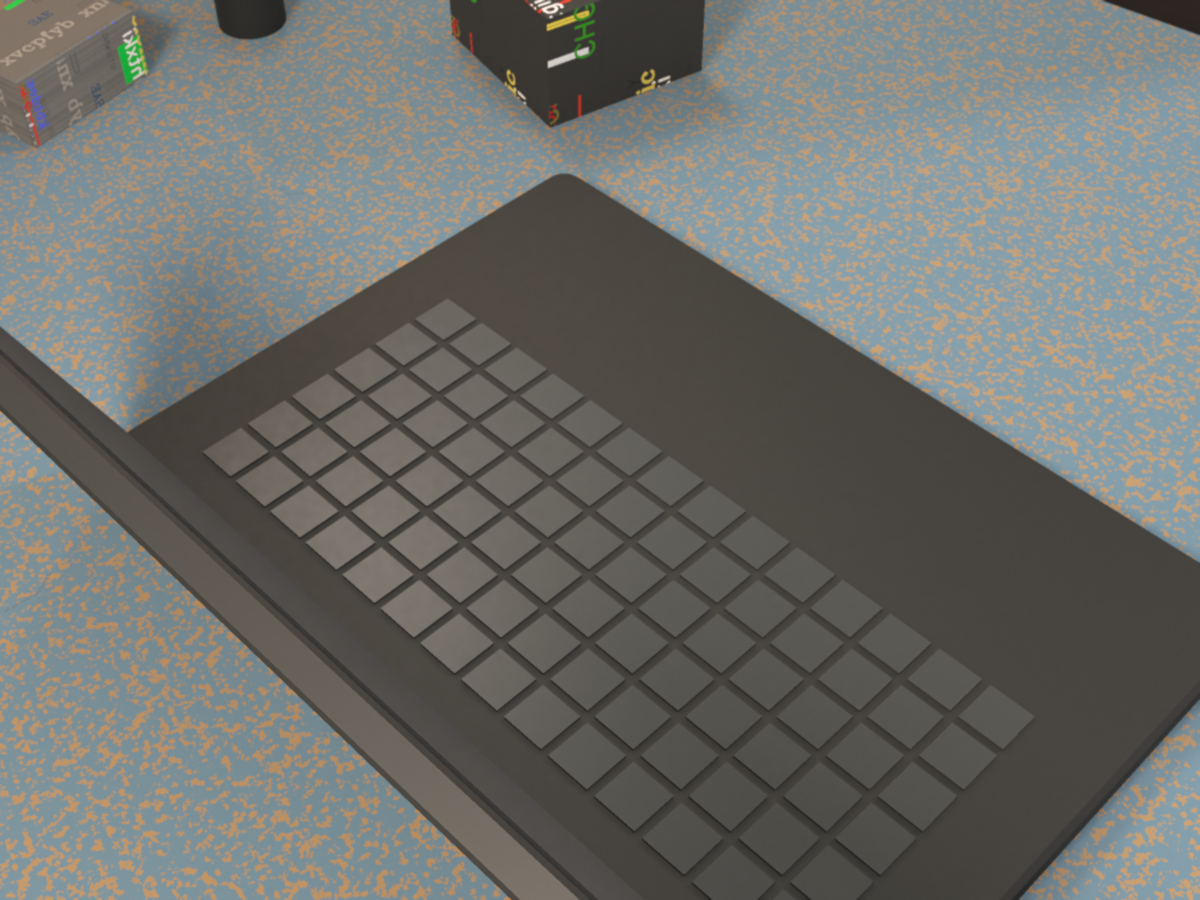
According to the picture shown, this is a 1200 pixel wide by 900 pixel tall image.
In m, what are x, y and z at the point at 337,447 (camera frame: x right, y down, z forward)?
(-0.090, -0.001, 0.557)

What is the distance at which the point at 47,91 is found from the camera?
0.69 m

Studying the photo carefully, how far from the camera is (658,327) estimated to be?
1.968 ft

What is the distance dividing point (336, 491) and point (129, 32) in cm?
28.4

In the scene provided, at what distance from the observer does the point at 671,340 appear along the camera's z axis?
0.59 meters

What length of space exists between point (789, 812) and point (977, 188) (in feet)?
1.04

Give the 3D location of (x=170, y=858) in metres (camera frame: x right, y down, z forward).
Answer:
(-0.123, 0.117, 0.465)

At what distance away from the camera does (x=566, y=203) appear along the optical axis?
2.132 ft

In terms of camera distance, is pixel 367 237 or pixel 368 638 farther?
pixel 367 237

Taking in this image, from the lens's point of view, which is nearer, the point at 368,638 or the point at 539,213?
the point at 368,638

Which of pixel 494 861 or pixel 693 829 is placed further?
pixel 693 829

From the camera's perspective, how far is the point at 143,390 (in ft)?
1.95

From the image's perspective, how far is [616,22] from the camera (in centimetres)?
68.7

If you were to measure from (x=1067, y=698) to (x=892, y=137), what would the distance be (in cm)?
29.8

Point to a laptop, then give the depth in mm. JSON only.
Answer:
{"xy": [654, 575], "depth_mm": 519}

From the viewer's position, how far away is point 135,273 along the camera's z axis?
64.0cm

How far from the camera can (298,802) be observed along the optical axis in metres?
0.48

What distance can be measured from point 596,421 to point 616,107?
205mm
